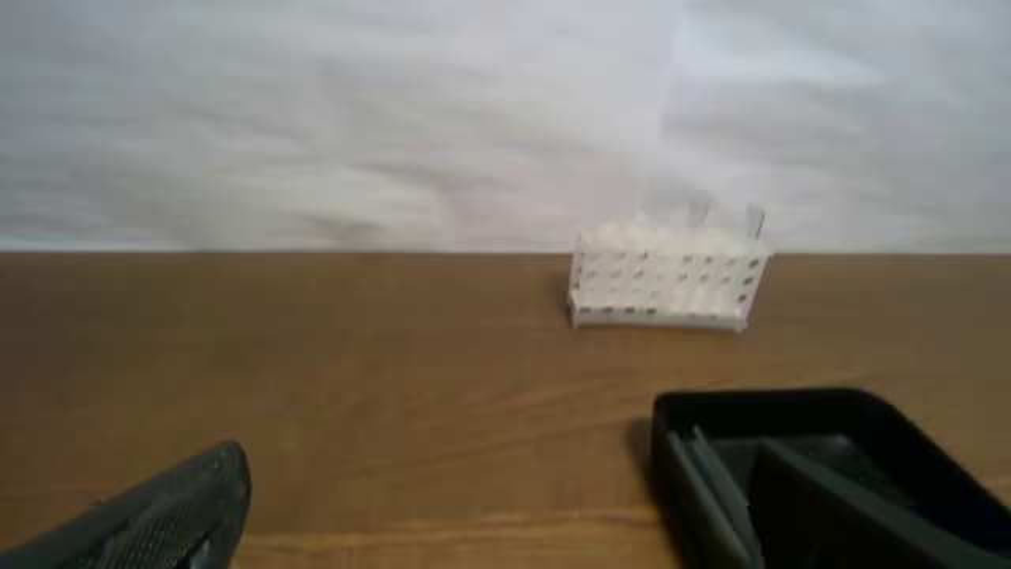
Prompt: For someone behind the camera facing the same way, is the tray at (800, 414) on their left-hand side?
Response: No.

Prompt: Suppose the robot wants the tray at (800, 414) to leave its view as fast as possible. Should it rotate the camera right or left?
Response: Left.

